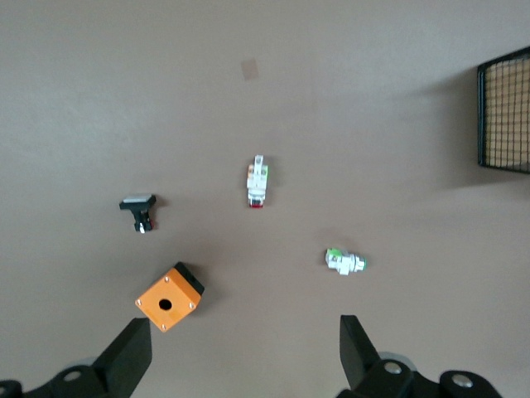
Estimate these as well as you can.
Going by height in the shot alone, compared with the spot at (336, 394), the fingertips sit higher.
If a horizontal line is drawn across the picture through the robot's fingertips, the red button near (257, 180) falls above it.
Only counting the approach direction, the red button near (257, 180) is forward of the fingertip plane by 34 cm.
